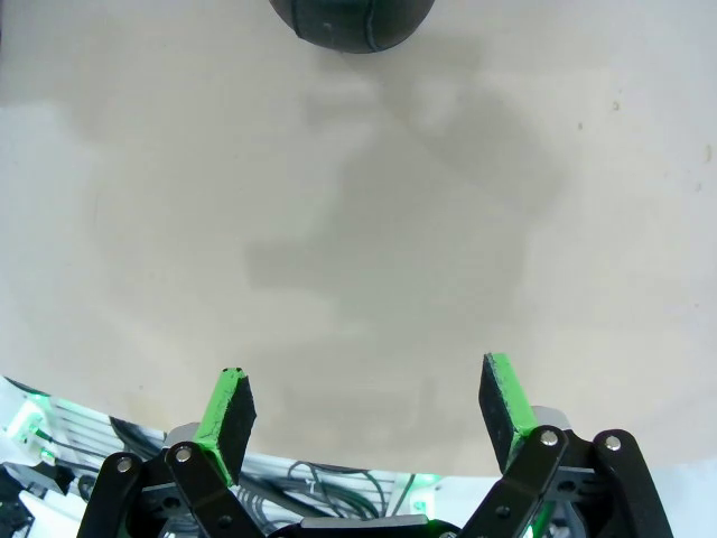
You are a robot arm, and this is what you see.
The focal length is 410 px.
**Which of the point at (319, 389) and the point at (363, 489) is the camera farther from?**
the point at (363, 489)

**From where the camera stands, is the point at (699, 352) or the point at (626, 483) closer?**
the point at (626, 483)

**What's the distance from my viewpoint to the point at (517, 212)? Measure in centimetres.**
20.6 centimeters

**Report the depth value at the point at (272, 262). Measure in centimetres.**
23.1 centimeters

**Need depth of the point at (558, 230) from the camera. Measure in centimetres.**
20.8 centimeters

**How far would I have to move to get from the point at (363, 489) to the point at (699, 352) in a straight line? Measure in centimetres.**
47.3 centimeters

**How long would a straight line from the point at (517, 212) to the point at (272, 262) be? Measure in centimetres.**
14.0 centimeters

